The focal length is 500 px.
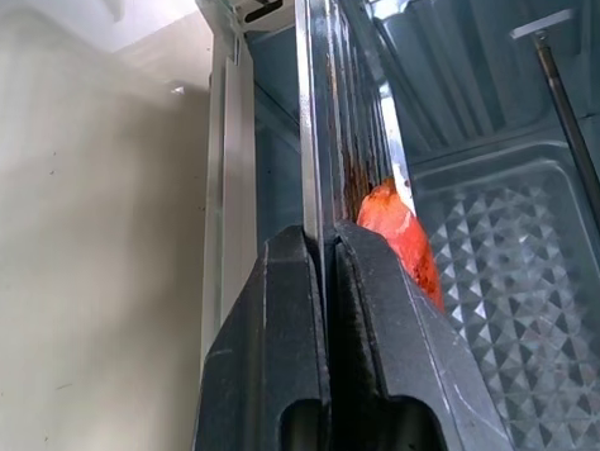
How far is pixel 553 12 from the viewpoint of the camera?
0.727 feet

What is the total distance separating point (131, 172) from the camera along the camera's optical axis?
217 mm

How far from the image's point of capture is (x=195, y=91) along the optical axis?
27.0cm

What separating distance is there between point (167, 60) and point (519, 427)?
0.25 m

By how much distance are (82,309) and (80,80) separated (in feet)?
0.32

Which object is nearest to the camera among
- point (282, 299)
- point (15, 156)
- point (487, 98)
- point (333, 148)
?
point (282, 299)

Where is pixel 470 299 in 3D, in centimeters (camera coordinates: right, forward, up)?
(8.8, 26.2, -3.8)

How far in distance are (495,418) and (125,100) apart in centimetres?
21.1

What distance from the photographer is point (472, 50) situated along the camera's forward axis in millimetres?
236

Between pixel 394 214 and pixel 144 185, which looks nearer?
pixel 394 214

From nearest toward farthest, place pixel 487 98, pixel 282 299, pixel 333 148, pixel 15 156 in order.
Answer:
pixel 282 299
pixel 333 148
pixel 15 156
pixel 487 98

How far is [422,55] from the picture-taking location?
0.24 meters

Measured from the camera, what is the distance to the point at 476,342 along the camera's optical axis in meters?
0.25

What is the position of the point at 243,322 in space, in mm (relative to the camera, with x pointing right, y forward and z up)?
(-8, 67, -13)

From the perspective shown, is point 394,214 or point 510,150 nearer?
point 394,214

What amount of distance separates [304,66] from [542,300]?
20.0 cm

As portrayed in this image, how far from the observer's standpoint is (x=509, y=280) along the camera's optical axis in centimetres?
26.0

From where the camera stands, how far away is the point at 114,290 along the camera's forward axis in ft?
0.64

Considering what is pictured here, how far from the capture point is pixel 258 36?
23.4 cm

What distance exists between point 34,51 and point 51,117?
0.03m

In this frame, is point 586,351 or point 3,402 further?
point 586,351

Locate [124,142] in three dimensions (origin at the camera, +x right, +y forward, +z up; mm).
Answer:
(-78, 218, 37)

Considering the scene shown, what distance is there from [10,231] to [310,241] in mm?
125
